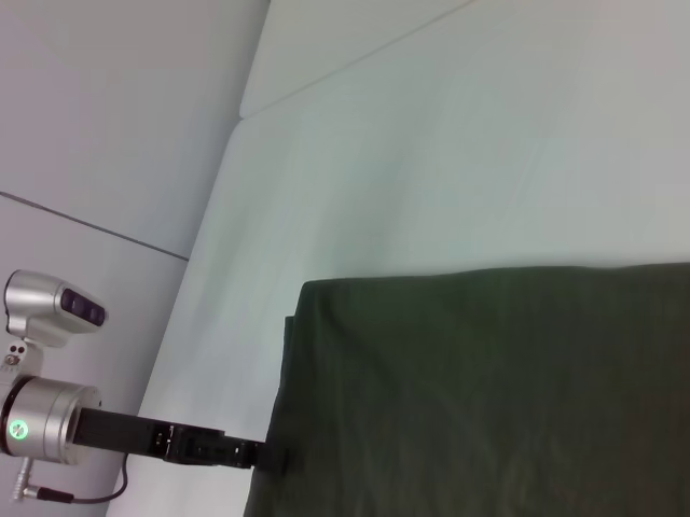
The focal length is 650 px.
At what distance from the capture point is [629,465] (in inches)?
10.96

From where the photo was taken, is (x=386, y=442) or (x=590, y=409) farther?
(x=386, y=442)

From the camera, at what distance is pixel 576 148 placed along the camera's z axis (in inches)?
14.48

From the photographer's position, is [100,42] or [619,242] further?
[100,42]

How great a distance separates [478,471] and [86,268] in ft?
2.13

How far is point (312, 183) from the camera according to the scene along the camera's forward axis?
0.65 meters

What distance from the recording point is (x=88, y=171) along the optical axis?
842 mm

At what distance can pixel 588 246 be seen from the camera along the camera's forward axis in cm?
33.8

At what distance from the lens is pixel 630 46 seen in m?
0.36

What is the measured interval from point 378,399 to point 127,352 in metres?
0.54

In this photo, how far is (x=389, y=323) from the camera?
1.456 ft

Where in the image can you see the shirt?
[486, 400]

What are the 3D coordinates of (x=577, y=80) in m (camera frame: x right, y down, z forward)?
(0.132, -0.105, 0.385)

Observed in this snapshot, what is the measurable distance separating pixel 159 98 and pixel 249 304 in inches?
14.85

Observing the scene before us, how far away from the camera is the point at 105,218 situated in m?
0.85

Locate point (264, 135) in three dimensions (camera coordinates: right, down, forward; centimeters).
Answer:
(-10.8, -15.5, 81.0)

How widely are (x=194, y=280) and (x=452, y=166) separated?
0.48 metres

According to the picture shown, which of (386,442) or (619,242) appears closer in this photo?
(619,242)
